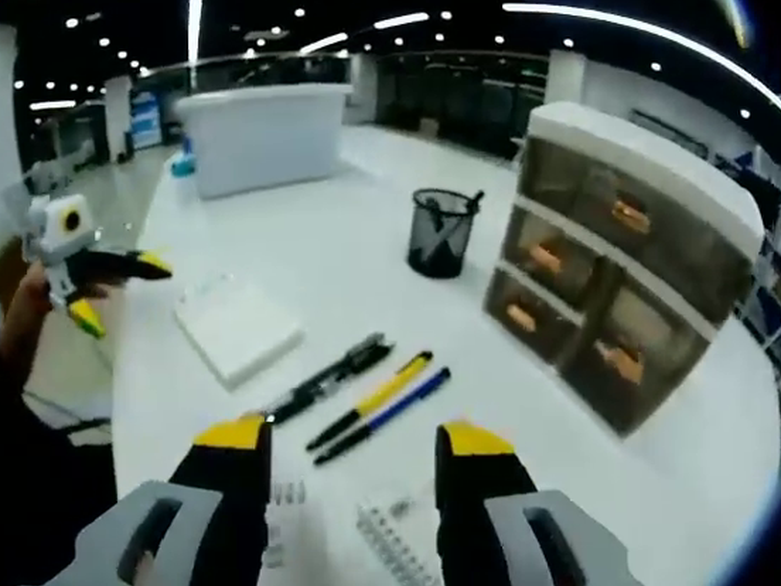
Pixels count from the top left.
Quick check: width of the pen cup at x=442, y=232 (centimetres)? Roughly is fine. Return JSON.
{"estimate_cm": 7}

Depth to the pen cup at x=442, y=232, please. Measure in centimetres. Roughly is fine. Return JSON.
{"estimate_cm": 34}

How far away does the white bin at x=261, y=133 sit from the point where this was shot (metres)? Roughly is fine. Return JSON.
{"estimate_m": 0.57}

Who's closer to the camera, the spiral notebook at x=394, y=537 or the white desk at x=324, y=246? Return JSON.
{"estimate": "spiral notebook"}

